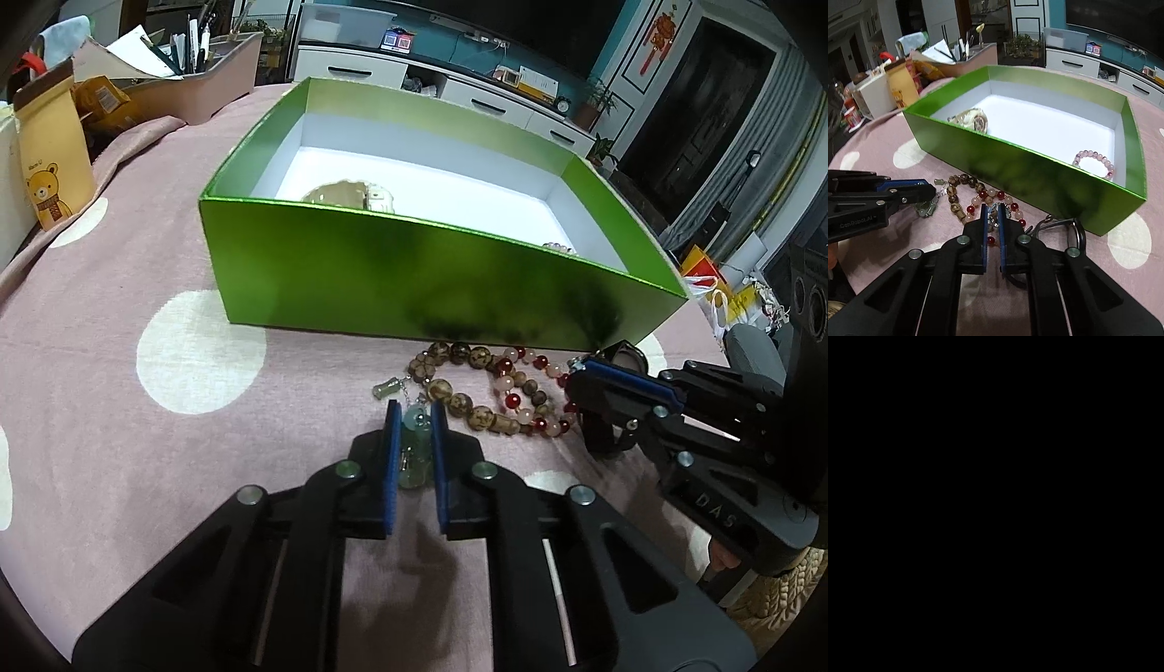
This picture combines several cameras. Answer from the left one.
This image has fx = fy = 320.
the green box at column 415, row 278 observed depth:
13 cm
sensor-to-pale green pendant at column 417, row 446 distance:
12 cm
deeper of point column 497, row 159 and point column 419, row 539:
Point column 497, row 159
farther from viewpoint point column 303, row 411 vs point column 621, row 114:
Point column 621, row 114
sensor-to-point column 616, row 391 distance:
12 cm
